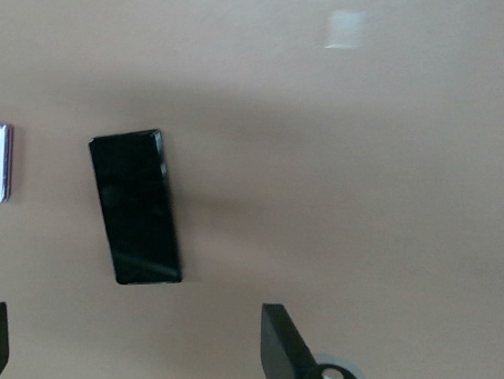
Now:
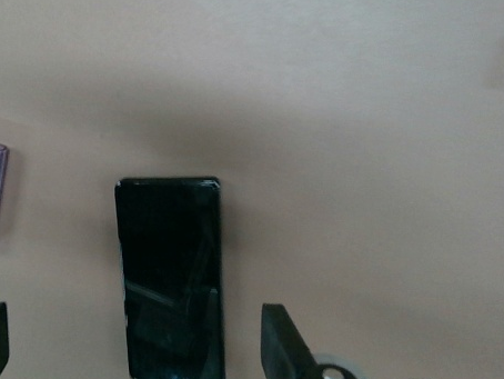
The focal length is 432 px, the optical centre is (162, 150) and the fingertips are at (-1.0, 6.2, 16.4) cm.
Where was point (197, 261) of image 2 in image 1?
[150, 190]
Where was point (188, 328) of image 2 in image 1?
[150, 238]
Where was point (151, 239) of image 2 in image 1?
[117, 177]
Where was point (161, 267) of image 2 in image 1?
[126, 196]
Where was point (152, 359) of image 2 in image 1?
[129, 265]
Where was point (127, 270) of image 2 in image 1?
[102, 201]
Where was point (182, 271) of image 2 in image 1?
[141, 198]
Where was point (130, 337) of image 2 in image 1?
[112, 252]
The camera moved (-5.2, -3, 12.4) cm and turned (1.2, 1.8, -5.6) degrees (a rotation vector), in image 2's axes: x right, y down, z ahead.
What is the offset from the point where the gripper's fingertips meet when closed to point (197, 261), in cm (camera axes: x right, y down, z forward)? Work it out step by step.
In image 1: (150, 190)
Lens distortion: small
With the camera's turn undone = (150, 190) rotated by (-1.2, -1.8, 5.6) degrees = (132, 197)
Disparity in x = 132 − 197 = -65 px
Pixels from centre = 132 − 162 = -30 px
Depth = (focal length × move right − pixels from centre × move ahead) ÷ disparity = (432 × (-5.2) − (-30) × 12.4) ÷ (-65) = (-2246.4 − (-372)) ÷ (-65) = -1874.4 ÷ (-65) = 28.8 cm
Right of the camera = (x − centre x) × depth ÷ focal length = (197 − 162) × 28.8 ÷ 432 = 2.3 cm
Down from the camera = (y − centre y) × depth ÷ focal length = (261 − 150) × 28.8 ÷ 432 = 7.4 cm
Offset = (right, down, depth) − fingertips = (2.3, 7.4, 28.8) − (-1.0, 6.2, 16.4) = (3.3, 1.2, 12.4) cm
If I closed now, would that point be between the fingertips? no
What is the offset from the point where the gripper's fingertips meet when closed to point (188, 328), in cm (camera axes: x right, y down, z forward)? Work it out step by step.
In image 1: (150, 238)
Lens distortion: small
With the camera's turn undone = (150, 238) rotated by (-1.2, -1.8, 5.6) degrees = (127, 245)
Disparity in y = 245 − 328 = -83 px
Pixels from centre = 245 − 150 = 95 px
Depth = (focal length × move down − pixels from centre × move ahead) ÷ disparity = (432 × (-3) − 95 × 12.4) ÷ (-83) = (-1296 − 1178) ÷ (-83) = -2474 ÷ (-83) = 29.8 cm
Right of the camera = (x − centre x) × depth ÷ focal length = (188 − 162) × 29.8 ÷ 432 = 1.8 cm
Down from the camera = (y − centre y) × depth ÷ focal length = (328 − 150) × 29.8 ÷ 432 = 12.3 cm
Offset = (right, down, depth) − fingertips = (1.8, 12.3, 29.8) − (-1.0, 6.2, 16.4) = (2.8, 6.1, 13.4) cm
If I closed now, would that point be between the fingertips? no
